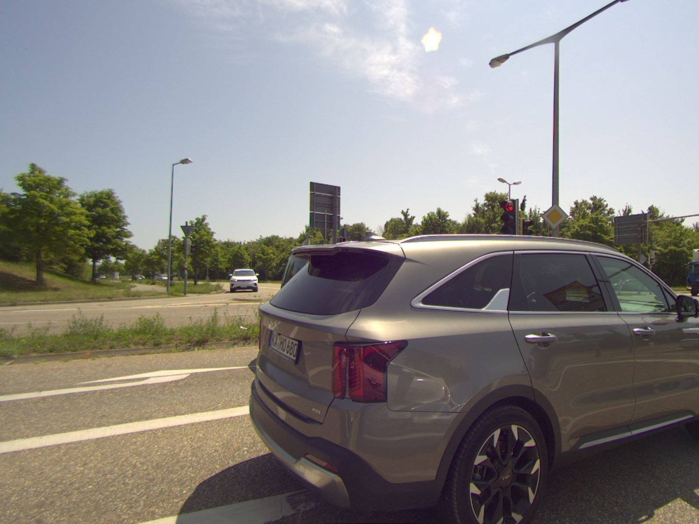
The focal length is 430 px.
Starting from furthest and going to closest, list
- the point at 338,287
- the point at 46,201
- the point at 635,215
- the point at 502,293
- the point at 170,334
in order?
1. the point at 635,215
2. the point at 46,201
3. the point at 170,334
4. the point at 502,293
5. the point at 338,287

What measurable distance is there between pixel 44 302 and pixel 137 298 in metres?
3.17

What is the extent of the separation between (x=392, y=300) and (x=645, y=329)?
204 cm

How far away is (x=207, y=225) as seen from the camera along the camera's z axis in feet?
137

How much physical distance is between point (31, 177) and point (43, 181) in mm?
702

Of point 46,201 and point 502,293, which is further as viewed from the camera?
point 46,201

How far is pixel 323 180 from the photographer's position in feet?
90.9

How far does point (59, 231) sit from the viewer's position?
89.8 feet

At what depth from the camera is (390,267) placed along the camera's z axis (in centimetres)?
228

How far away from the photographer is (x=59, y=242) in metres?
28.4

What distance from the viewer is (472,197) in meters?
64.1

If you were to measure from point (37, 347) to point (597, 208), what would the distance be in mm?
67605

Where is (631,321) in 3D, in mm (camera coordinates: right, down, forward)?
(1990, 400, 2894)

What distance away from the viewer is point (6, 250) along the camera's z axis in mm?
31795

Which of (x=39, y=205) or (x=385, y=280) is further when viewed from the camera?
(x=39, y=205)

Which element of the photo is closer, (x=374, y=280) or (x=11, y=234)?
(x=374, y=280)

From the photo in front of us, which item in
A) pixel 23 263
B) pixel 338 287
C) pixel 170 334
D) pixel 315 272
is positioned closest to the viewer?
pixel 338 287

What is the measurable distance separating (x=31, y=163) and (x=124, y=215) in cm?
992

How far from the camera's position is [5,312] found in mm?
12430

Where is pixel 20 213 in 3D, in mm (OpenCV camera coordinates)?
(-19202, -2740, 26643)

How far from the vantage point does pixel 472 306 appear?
2260mm

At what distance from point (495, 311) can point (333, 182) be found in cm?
2635

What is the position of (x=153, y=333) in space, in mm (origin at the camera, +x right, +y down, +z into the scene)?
(-3466, 1222, 7894)
